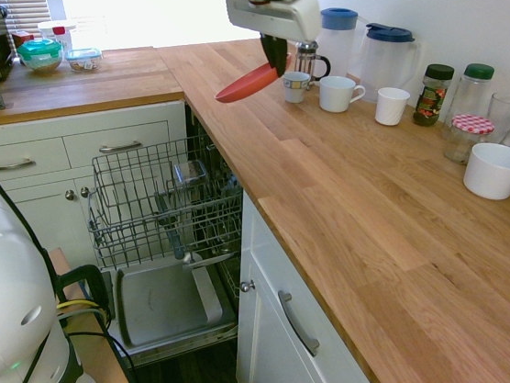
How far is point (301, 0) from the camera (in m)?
0.559
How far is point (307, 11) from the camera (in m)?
0.567
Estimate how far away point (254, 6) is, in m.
0.641
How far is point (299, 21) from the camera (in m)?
0.579
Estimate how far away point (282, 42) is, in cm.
67.1
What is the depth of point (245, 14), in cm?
66.8
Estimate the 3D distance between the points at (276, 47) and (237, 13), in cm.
10.1
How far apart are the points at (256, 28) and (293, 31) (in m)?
0.090
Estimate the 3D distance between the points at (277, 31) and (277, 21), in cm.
2.0
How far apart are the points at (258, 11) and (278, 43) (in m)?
0.068
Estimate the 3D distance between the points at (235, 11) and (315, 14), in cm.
17.2
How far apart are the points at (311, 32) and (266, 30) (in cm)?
9.9
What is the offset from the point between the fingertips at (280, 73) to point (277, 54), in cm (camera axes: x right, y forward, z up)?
-1.2, -4.7, 2.4
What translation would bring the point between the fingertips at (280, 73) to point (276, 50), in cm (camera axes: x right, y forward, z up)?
-1.5, -5.4, 3.0
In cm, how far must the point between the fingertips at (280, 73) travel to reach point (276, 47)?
7.0
